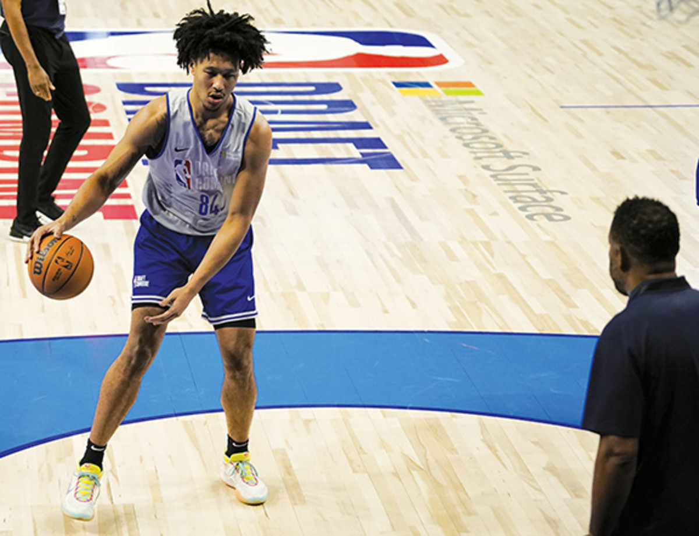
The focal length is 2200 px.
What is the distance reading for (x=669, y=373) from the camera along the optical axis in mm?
4625

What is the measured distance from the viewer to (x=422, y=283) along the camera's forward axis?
1078 centimetres

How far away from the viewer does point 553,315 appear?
10274 millimetres

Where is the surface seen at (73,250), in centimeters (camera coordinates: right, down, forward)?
(-93, -6, 741)

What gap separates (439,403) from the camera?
345 inches

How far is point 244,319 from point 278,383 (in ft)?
6.02

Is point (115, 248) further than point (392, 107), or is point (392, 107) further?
point (392, 107)

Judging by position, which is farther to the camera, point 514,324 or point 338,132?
point 338,132

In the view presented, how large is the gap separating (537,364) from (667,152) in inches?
204

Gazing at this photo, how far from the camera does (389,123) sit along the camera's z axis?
14.8 meters

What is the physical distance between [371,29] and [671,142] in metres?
4.90

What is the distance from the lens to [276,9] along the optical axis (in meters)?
19.9

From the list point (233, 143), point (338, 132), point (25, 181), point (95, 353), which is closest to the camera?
point (233, 143)

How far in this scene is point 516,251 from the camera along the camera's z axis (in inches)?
454

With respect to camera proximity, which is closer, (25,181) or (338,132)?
(25,181)

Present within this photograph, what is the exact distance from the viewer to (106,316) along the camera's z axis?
9900 mm

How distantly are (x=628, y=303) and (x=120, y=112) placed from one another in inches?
398

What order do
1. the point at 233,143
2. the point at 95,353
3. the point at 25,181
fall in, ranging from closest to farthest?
the point at 233,143 < the point at 95,353 < the point at 25,181

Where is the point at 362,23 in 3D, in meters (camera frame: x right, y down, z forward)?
(0.11, -2.15, 19.36)

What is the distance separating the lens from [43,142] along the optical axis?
434 inches

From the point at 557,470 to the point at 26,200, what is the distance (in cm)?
407

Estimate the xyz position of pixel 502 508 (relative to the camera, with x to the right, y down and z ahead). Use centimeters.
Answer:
(52, 82, 749)

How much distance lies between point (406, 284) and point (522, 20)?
9578 mm
